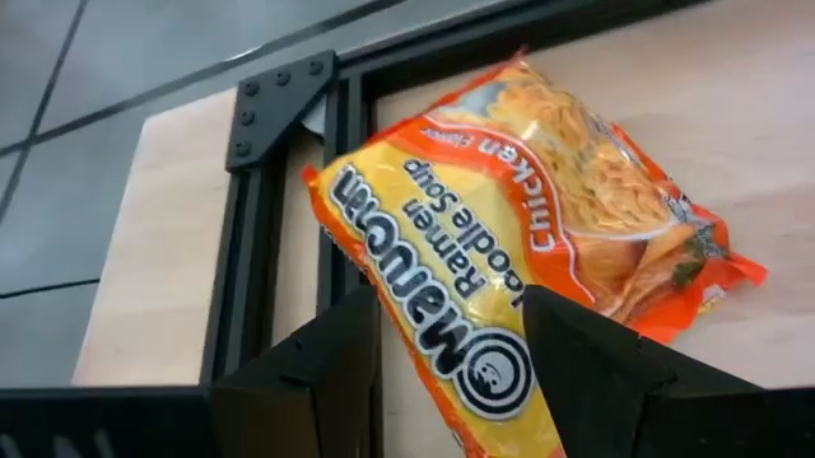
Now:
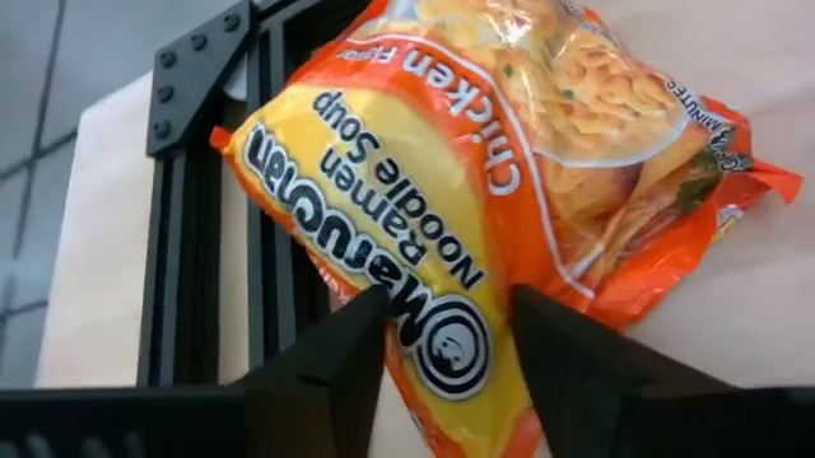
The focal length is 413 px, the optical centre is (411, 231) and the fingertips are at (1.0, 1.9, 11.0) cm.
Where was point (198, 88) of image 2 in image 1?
[279, 118]
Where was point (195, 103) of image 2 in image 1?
[276, 131]
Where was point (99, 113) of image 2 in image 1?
[166, 123]
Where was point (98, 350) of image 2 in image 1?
[153, 338]
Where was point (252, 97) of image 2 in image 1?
[330, 133]
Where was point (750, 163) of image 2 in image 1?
[727, 254]
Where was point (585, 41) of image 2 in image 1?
[609, 155]
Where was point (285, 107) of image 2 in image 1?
[376, 159]
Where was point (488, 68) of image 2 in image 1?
[541, 158]
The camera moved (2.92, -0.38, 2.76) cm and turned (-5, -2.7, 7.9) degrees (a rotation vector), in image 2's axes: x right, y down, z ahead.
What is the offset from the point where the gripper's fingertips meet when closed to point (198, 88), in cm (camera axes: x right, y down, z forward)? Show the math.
Match in image 1: (279, 118)
Lens distortion: small
Corrected for the turn = (279, 118) rotated by (5, 2.7, -7.9) degrees = (280, 99)
Disparity in x = 280 - 198 = 82 px
Pixels from centre = 280 - 411 = -131 px
Depth = (focal length · move right - pixels from centre · move ahead) / disparity = (413 · 2.92 - (-131) · 2.76) / 82 = (1205.96 - (-361.56)) / 82 = 1567.52 / 82 = 19.1 cm
Right of the camera ≈ -10.0 cm
Down from the camera ≈ -6.7 cm
Offset = (right, down, depth) - fingertips = (-10.0, -6.7, 19.1) - (1.0, 1.9, 11.0) = (-11.0, -8.6, 8.1) cm
Between the fingers? no
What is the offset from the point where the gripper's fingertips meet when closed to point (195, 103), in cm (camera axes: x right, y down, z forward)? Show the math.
Match in image 1: (276, 131)
Lens distortion: small
Corrected for the turn = (276, 131) rotated by (5, 2.7, -7.9) degrees = (279, 112)
Disparity in x = 279 - 195 = 84 px
Pixels from centre = 279 - 411 = -132 px
Depth = (focal length · move right - pixels from centre · move ahead) / disparity = (413 · 2.92 - (-132) · 2.76) / 84 = (1205.96 - (-364.32)) / 84 = 1570.28 / 84 = 18.7 cm
Right of the camera ≈ -9.9 cm
Down from the camera ≈ -5.9 cm
Offset = (right, down, depth) - fingertips = (-9.9, -5.9, 18.7) - (1.0, 1.9, 11.0) = (-10.9, -7.8, 7.7) cm
Between the fingers? no
